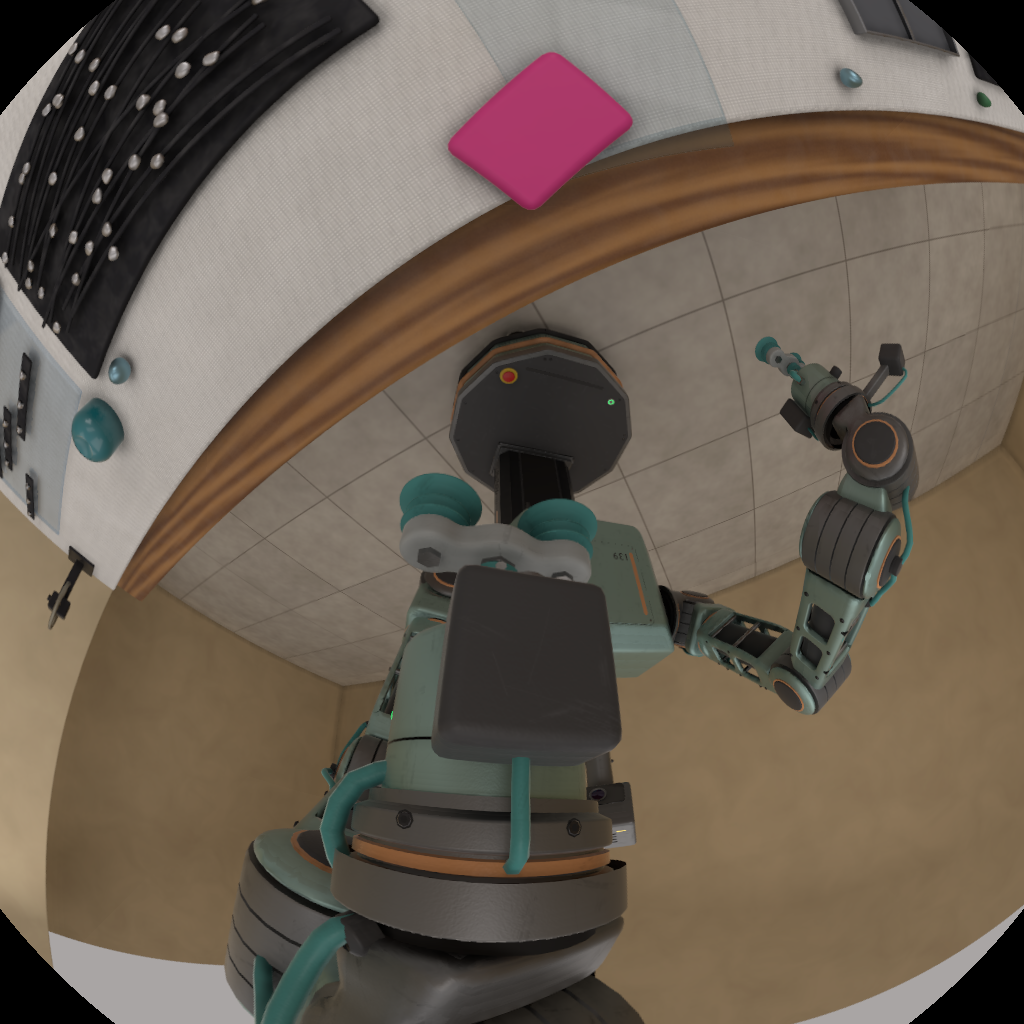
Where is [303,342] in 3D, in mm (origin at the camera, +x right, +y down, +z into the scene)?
(-274, -223, 430)

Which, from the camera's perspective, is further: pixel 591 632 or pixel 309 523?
pixel 309 523

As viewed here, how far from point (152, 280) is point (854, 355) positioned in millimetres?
2168

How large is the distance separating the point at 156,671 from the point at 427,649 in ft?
11.82

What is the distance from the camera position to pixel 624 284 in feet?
3.40

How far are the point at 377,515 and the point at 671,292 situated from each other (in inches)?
60.29

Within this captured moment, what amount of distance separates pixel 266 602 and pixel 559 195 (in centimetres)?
292.8

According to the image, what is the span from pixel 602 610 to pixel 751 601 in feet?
9.10

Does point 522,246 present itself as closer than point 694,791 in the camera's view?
Yes

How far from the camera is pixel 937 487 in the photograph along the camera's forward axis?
1708mm

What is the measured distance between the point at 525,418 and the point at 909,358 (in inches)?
76.58

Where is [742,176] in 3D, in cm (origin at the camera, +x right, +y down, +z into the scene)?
(29.5, -43.0, 30.4)

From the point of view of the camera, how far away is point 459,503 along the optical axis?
140 mm

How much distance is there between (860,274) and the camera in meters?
0.86

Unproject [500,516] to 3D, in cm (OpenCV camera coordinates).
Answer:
(-3.0, 1.2, 101.0)

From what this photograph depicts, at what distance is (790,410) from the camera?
1.068 feet

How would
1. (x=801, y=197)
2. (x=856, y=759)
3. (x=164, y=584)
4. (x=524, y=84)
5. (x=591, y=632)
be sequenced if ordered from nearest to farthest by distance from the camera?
(x=591, y=632)
(x=524, y=84)
(x=801, y=197)
(x=856, y=759)
(x=164, y=584)

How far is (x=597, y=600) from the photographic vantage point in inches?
3.03

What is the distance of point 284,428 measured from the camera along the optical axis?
578 mm

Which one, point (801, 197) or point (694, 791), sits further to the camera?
point (694, 791)

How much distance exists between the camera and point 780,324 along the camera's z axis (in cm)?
108.5

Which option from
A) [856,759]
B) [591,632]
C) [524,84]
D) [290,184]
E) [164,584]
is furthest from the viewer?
[164,584]

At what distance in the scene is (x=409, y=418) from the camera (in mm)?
1386
